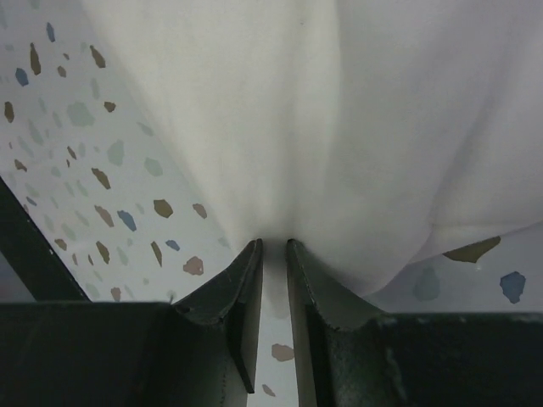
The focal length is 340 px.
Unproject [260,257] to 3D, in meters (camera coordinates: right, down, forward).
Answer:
(-0.007, 0.019, 0.130)

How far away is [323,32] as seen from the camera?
0.351 ft

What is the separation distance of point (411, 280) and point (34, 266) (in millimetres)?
374

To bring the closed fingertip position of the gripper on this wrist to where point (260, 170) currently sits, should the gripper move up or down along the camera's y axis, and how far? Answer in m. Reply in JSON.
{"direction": "up", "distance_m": 0.034}

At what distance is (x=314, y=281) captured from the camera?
0.312ft

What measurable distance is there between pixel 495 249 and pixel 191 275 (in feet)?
0.53

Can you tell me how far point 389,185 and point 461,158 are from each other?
2.3cm

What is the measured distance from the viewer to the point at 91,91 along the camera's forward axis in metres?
0.19

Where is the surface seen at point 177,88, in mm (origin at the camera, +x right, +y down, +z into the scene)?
(-45, -53, 148)

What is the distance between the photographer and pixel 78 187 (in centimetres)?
23.9

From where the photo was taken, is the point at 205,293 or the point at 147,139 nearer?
the point at 205,293

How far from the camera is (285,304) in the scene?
0.558 ft

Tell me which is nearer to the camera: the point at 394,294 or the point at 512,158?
the point at 512,158

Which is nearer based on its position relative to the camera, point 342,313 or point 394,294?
point 342,313

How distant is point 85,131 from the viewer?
0.21 metres

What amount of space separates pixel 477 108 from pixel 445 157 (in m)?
0.02

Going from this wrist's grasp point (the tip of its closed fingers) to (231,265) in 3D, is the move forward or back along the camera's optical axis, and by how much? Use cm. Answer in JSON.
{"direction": "back", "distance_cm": 3.9}

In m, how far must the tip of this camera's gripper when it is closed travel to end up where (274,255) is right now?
0.007

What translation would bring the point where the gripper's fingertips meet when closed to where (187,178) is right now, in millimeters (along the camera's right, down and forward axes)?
(-45, -34, 23)

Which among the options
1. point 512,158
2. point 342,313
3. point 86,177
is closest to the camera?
point 342,313

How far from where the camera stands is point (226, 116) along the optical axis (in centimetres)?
13.9

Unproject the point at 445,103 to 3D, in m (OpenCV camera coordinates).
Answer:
(0.049, -0.030, 0.096)

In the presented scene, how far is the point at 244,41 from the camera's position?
122mm

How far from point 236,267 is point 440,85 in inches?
3.23

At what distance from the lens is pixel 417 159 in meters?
0.11

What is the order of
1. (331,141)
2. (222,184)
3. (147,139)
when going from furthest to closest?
(147,139) > (222,184) > (331,141)
